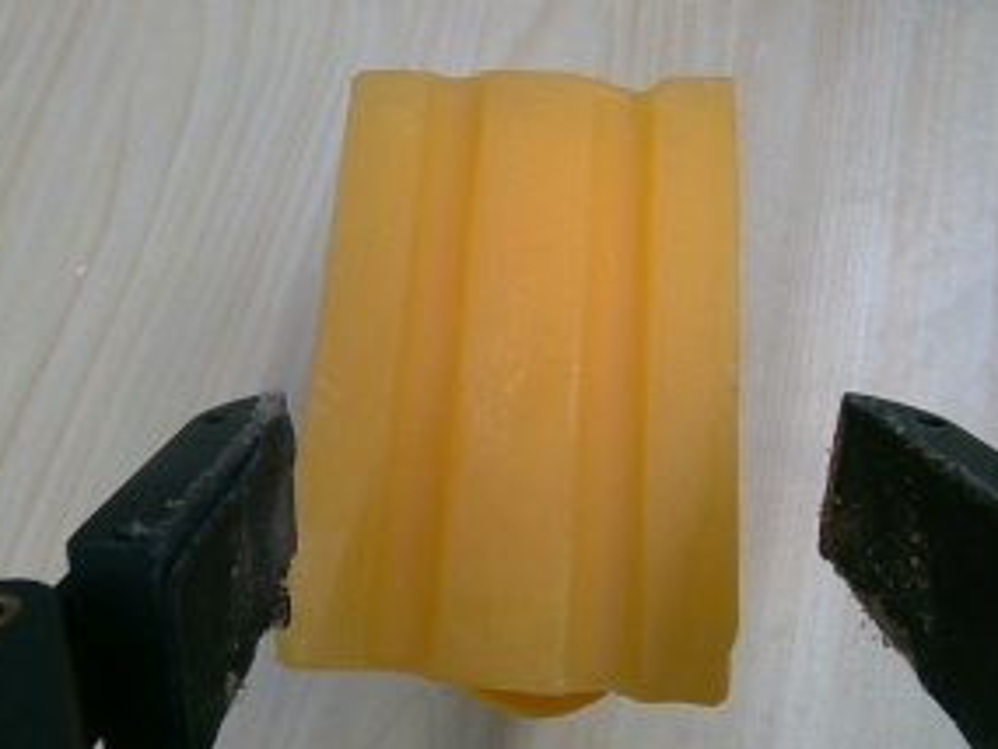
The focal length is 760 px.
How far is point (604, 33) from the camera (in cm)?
24.0
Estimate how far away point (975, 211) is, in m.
0.216
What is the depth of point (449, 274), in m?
0.131
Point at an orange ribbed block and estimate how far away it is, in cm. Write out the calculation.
Position in the image: (516, 561)
Opposite edges: (313, 384), (736, 402)
Span in the image = sqrt((736 - 313)^2 + (402 - 384)^2) = 423 px
Real span: about 6.9 cm
Depth = focal length * real span / span in the image = 760 * 6.9 / 423 = 12.4 cm
